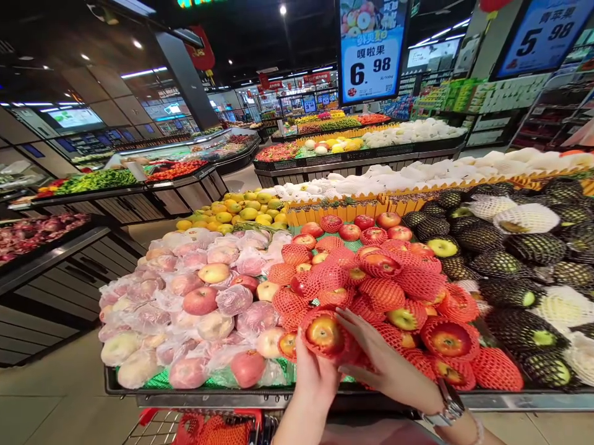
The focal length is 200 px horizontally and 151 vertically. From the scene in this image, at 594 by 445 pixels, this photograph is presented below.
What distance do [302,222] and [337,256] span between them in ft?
1.033

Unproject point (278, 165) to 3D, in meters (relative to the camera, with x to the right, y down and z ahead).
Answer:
(-0.222, -0.939, 2.470)

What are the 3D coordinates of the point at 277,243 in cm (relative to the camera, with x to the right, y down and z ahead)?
(-6.7, 9.7, 68.5)

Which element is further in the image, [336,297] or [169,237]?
[169,237]

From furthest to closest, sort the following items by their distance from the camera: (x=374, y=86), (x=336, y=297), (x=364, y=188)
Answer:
(x=364, y=188), (x=374, y=86), (x=336, y=297)

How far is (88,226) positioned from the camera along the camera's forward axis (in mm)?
1795

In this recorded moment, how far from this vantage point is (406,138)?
92.97 inches

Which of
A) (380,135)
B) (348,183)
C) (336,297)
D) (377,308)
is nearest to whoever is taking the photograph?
(377,308)

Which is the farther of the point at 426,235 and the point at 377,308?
the point at 426,235

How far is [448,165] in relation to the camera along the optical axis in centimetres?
99.6

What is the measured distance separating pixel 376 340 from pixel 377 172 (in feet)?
3.796

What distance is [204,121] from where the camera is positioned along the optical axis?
536 mm

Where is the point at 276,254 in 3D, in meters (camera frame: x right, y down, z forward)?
(-0.068, 0.139, 0.634)

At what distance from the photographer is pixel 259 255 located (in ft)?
2.080

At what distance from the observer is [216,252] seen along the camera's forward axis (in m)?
0.652

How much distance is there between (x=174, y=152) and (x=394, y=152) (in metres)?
5.979

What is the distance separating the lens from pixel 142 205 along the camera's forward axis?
3516mm

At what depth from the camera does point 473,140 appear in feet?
14.726

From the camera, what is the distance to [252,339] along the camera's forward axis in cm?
47.4

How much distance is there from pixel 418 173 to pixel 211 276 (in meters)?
1.146

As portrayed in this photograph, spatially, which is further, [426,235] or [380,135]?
[380,135]

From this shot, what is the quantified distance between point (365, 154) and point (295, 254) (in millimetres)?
2442

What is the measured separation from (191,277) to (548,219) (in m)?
0.900
